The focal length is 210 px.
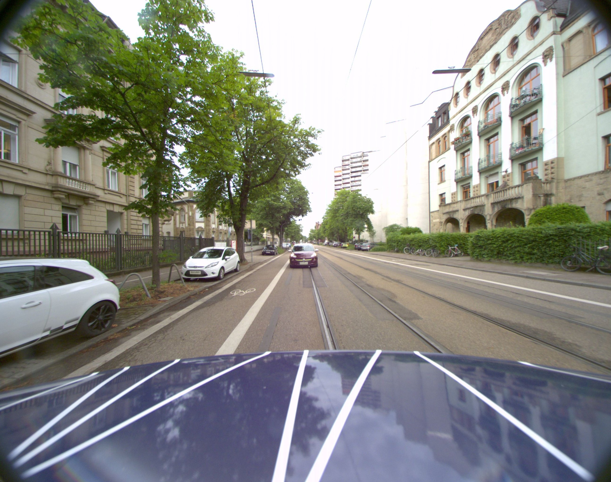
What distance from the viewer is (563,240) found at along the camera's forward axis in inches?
369

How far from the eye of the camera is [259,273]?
467 inches

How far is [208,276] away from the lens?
895 cm

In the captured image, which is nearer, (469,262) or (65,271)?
(65,271)

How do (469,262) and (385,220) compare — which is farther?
(385,220)

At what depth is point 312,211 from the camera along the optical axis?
133 feet

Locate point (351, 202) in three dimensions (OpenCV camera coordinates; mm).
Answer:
(8903, -8045, 42280)

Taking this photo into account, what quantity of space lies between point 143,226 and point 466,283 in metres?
24.2

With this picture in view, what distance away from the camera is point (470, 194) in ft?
73.1

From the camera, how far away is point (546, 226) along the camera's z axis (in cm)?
1031

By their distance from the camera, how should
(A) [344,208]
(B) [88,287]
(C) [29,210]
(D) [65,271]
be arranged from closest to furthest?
(D) [65,271] < (B) [88,287] < (C) [29,210] < (A) [344,208]

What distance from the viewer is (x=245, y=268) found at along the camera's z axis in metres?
14.1

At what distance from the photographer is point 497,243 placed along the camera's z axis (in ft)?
41.5

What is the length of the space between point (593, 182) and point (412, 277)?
45.7ft

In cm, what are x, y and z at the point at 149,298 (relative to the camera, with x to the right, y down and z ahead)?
(-448, 156, 611)

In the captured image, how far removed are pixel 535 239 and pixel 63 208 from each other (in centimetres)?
2657

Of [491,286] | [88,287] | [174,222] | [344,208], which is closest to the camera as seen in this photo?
[88,287]

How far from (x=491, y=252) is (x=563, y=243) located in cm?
365

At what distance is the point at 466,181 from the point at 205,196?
82.0 feet

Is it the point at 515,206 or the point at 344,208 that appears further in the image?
the point at 344,208

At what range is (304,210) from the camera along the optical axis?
1746 inches

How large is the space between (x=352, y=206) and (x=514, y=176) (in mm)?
26398

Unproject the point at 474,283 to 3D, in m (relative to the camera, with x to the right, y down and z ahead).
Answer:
(6.35, 1.51, 8.12)
